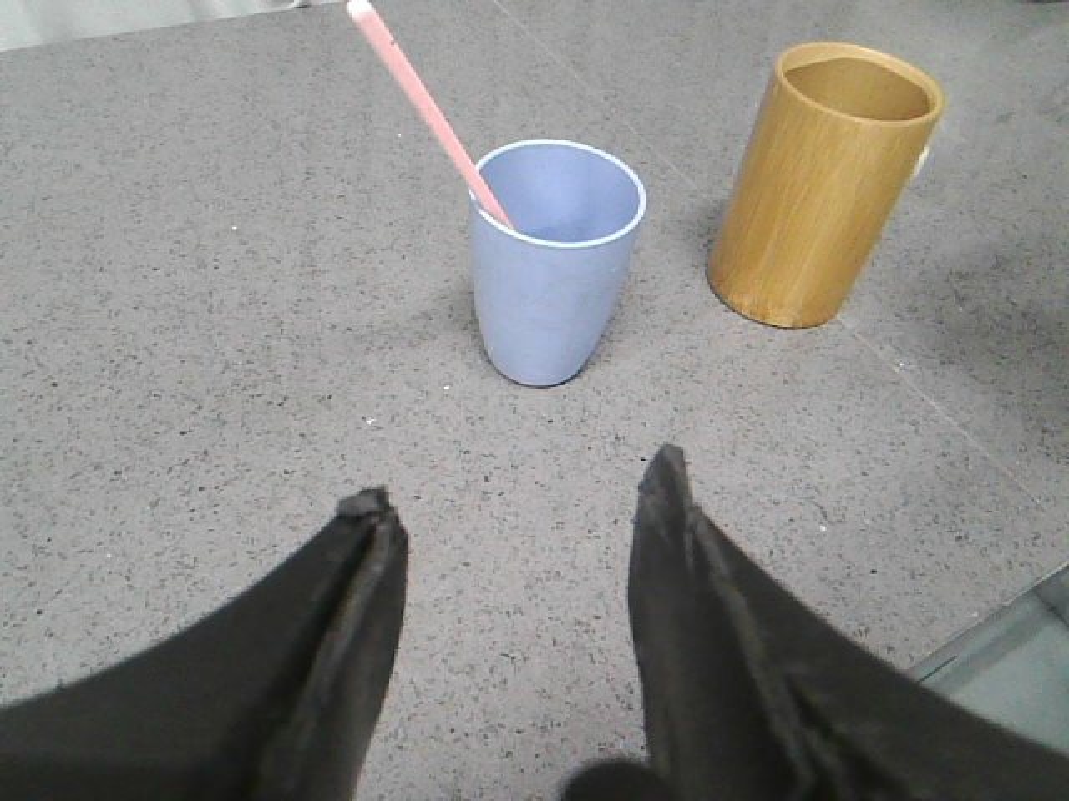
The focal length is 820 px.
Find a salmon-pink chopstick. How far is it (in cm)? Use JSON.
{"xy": [451, 142], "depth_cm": 30.9}
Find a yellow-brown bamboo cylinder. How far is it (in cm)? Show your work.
Position in the image: (862, 99)
Opposite edges: (778, 325), (871, 50)
Apparent size = sqrt((871 - 778)^2 + (325 - 50)^2) = 290 px
Real size: about 14.9 cm
Distance from the camera = focal length * real size / apparent size = 820 * 14.9 / 290 = 42.1 cm
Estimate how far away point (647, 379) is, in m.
0.433
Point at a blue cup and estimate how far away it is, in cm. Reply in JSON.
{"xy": [552, 276], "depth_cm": 34.9}
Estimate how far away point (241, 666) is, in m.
0.072
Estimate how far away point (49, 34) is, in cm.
60.3
